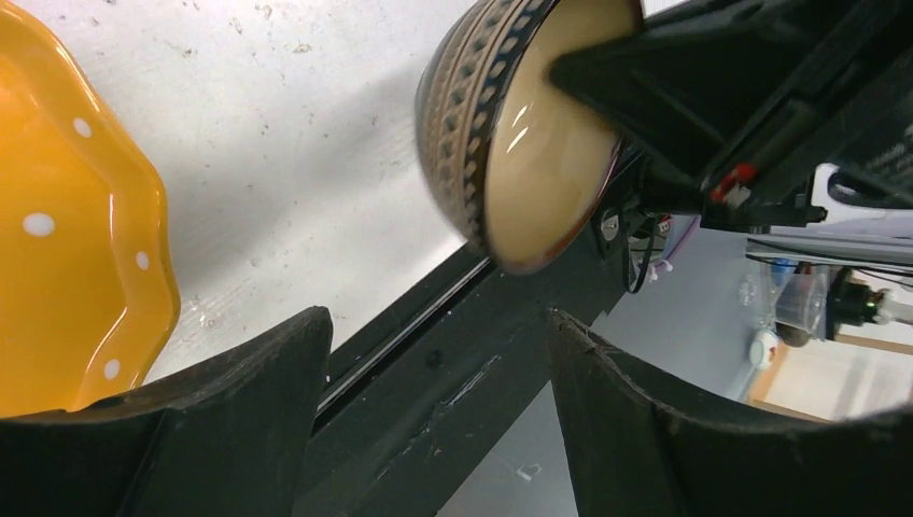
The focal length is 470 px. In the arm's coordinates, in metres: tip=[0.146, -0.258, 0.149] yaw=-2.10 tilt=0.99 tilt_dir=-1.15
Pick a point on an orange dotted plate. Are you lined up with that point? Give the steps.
Orange dotted plate: pixel (89, 304)
Where the gripper would land if lowered straight down: (277, 266)
Gap right in the image ≈ -0.085 m
Gap up in the image ≈ 0.000 m
Image right, in the arm's axes = (cos(yaw), sin(yaw)) = (cos(-2.10), sin(-2.10)) = (-0.505, -0.863)
Image up, in the arm's axes = (-sin(yaw), cos(yaw)) = (0.863, -0.505)
Move = gap right × image right + gap up × image up = -0.085 × (-0.505, -0.863) + 0.000 × (0.863, -0.505) = (0.043, 0.073) m
New position = tip + move = (0.146, -0.258) + (0.043, 0.073) = (0.189, -0.185) m
Distance to move = √(0.043² + 0.073²) = 0.085 m
Lined up (within 0.02 m)? 0.085 ≥ 0.02, so no
